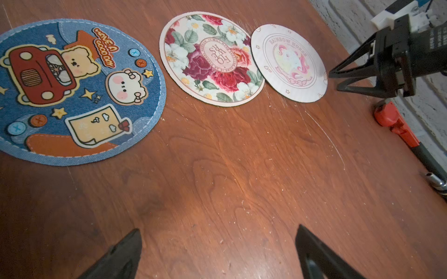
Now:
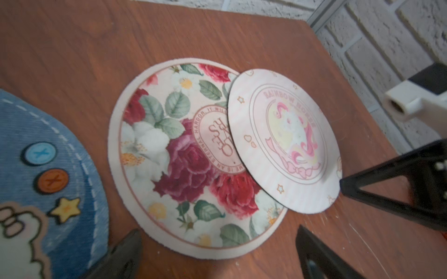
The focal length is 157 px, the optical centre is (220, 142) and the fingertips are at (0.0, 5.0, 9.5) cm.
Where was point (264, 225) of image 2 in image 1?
[242, 97]
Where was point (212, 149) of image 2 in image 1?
[211, 59]
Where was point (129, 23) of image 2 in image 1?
out of view
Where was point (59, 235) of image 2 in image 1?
[148, 81]
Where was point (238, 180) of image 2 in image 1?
[226, 75]
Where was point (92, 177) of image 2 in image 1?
[155, 64]
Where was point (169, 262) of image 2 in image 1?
[192, 101]
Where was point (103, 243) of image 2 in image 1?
[164, 86]
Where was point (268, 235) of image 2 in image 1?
[243, 102]
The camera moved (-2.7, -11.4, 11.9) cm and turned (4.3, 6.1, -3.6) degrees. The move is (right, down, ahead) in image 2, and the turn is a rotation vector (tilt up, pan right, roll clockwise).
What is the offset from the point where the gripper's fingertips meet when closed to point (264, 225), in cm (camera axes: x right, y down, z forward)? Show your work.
In image 1: (242, 97)
Lens distortion: small, but non-square pixels can throw off triangulation
Depth by eye ≈ 13.7 cm
Right of the camera ≈ 3.9 cm
Down from the camera ≈ 6.8 cm
From the fingertips = (right, down, depth) − fingertips = (3.9, 6.8, 13.7) − (0.0, 5.0, 9.5) = (3.9, 1.8, 4.2) cm
Would the fingertips close on that exact spot? no
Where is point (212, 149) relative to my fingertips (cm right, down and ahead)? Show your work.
In image 1: (211, 59)
Lens distortion: small, but non-square pixels can throw off triangulation
Depth by eye ≈ 14.2 cm
Right of the camera = (x − centre x) × depth / focal length = (212 − 220) × 14.2 / 157 = -0.7 cm
Down from the camera = (y − centre y) × depth / focal length = (149 − 142) × 14.2 / 157 = 0.6 cm
From the fingertips = (right, down, depth) − fingertips = (-0.7, 0.6, 14.2) − (0.0, 5.0, 9.5) = (-0.7, -4.4, 4.7) cm
Would the fingertips close on that exact spot? no
